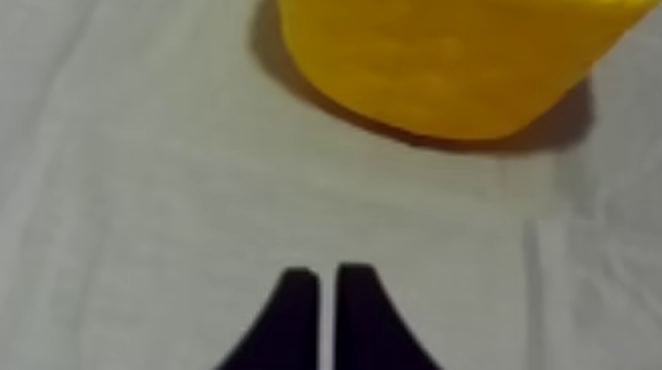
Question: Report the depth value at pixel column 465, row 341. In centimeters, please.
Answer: 30.4 cm

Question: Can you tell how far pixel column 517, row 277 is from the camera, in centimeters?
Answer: 32.9 cm

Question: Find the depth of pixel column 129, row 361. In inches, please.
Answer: 10.6 in

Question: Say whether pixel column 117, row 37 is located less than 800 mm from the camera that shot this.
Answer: Yes

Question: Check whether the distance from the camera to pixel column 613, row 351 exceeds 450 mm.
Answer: No

